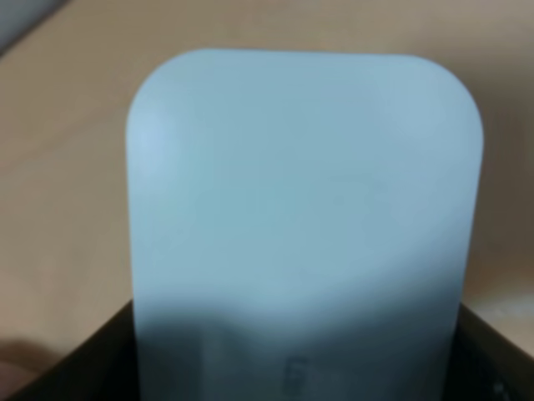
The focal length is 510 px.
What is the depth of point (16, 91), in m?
0.277
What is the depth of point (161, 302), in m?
0.088
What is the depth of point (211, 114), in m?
0.081
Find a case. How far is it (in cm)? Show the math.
Location: (299, 209)
Edges: (130, 225), (471, 225)
Size in pixels = 471 − 130 = 341 px
True size ≈ 5.7 cm
Depth = focal length × true size / size in pixels = 510 × 5.7 / 341 = 8.5 cm
